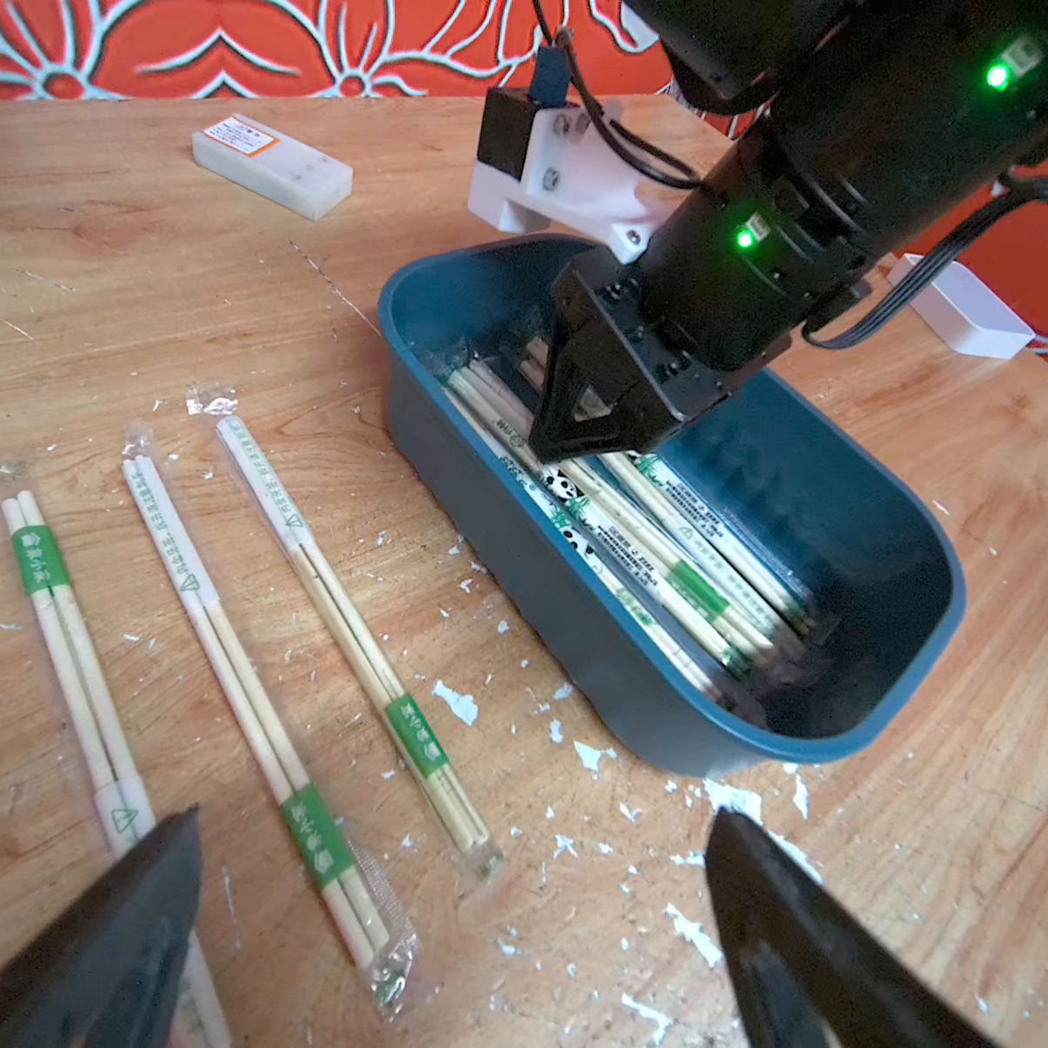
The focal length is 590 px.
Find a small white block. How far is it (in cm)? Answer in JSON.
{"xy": [244, 150], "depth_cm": 39.0}
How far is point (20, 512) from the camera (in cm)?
22.4
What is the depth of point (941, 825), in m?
0.238
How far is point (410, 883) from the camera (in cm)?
18.6
